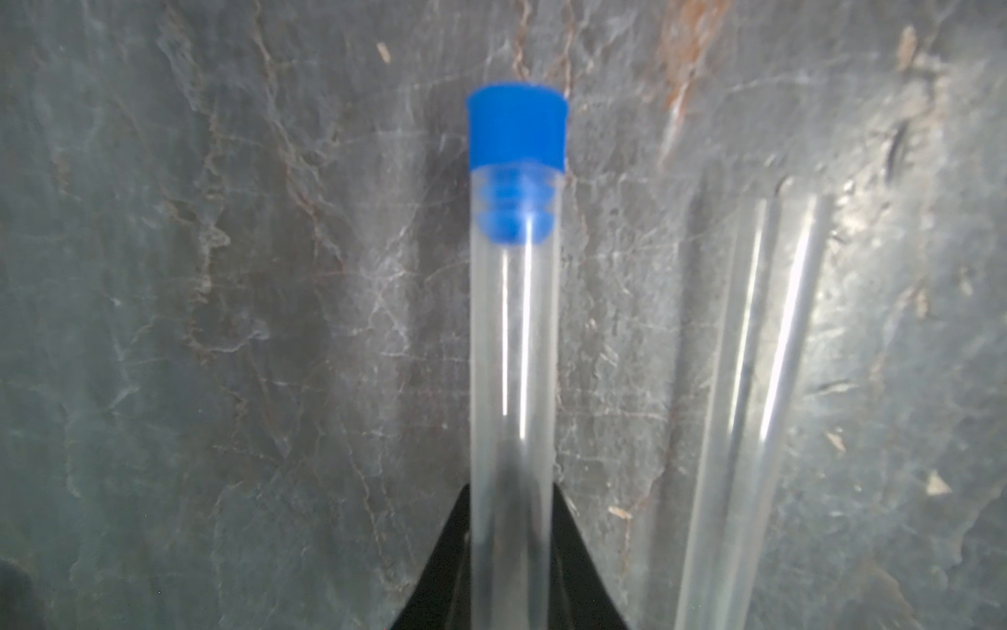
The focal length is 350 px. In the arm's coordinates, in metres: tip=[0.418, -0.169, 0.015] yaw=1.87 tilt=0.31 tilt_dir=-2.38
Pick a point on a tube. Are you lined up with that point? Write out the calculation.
Tube: pixel (742, 434)
Where the gripper would land: (511, 499)
Offset right in the image ~ 0.056 m
Offset up in the image ~ 0.023 m
Image right, in the arm's axes = (cos(yaw), sin(yaw)) = (cos(1.87), sin(1.87)) = (-0.295, 0.956)
Image up, in the arm's axes = (-sin(yaw), cos(yaw)) = (-0.956, -0.295)
Move = offset right * image right + offset up * image up = 0.056 * (-0.295, 0.956) + 0.023 * (-0.956, -0.295) = (-0.039, 0.047) m
Goal = tip + move = (0.418, -0.169) + (-0.039, 0.047) = (0.379, -0.122) m
Length of the move = sqrt((-0.039)**2 + 0.047**2) = 0.061 m
Lined up (within 0.02 m)? 0.061 >= 0.02, so no
